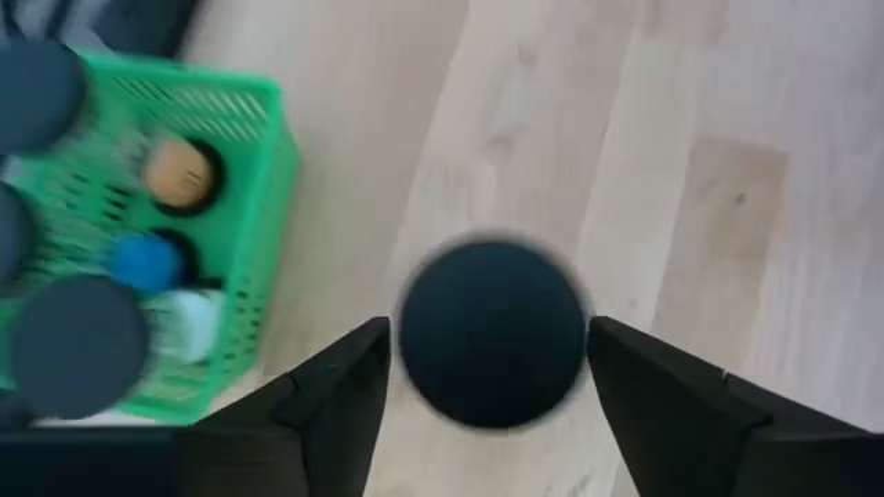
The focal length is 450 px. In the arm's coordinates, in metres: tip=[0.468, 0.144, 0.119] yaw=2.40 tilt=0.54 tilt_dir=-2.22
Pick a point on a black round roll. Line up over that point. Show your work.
Black round roll: at (491, 332)
Spot straight below the gripper: (486, 331)
Offset right in the image: about 0.001 m
Offset up in the image: about -0.001 m
Image right, in the arm's axes = (cos(yaw), sin(yaw)) = (cos(2.40), sin(2.40)) = (-0.737, 0.675)
Image up, in the arm's axes = (-sin(yaw), cos(yaw)) = (-0.675, -0.737)
Move = offset right * image right + offset up * image up = 0.001 * (-0.737, 0.675) + (-0.001) * (-0.675, -0.737) = (0.000, 0.001) m
Goal = tip + move = (0.468, 0.144) + (0.000, 0.001) = (0.468, 0.145) m
Length of the move = sqrt(0.000^2 + 0.001^2) = 0.001 m
Lined up before moving (within 0.02 m)? 0.001 < 0.02, so yes
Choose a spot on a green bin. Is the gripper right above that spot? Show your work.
Green bin: at (256, 180)
Spot straight below the gripper: (486, 331)
Offset right in the image: about -0.090 m
Offset up in the image: about 0.061 m
Image right, in the arm's axes = (cos(yaw), sin(yaw)) = (cos(2.40), sin(2.40)) = (-0.737, 0.675)
Image up, in the arm's axes = (-sin(yaw), cos(yaw)) = (-0.675, -0.737)
Move = offset right * image right + offset up * image up = -0.090 * (-0.737, 0.675) + 0.061 * (-0.675, -0.737) = (0.025, -0.106) m
Goal = tip + move = (0.468, 0.144) + (0.025, -0.106) = (0.493, 0.038) m
Length of the move = sqrt(0.025^2 + (-0.106)^2) = 0.109 m
Lined up (within 0.02 m)? 0.109 >= 0.02, so no
